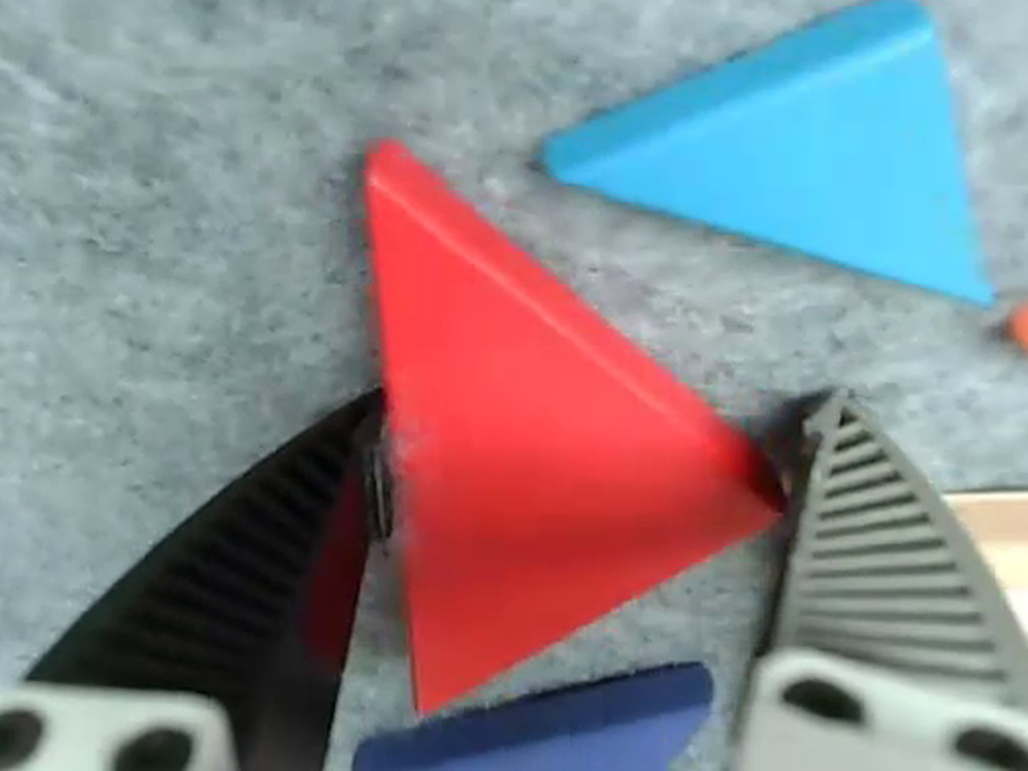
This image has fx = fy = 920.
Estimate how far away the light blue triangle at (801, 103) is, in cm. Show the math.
Real size ≈ 2.1 cm
Edge pixels: (762, 240), (827, 16)
Size in the image = √((827 − 762)² + (240 − 16)²) = 233 px
Distance from the camera = focal length × real size ÷ size in the image = 920 × 2.1 ÷ 233 = 8.3 cm
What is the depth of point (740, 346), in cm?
10.9
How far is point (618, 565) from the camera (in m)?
0.121
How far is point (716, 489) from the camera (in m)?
0.110
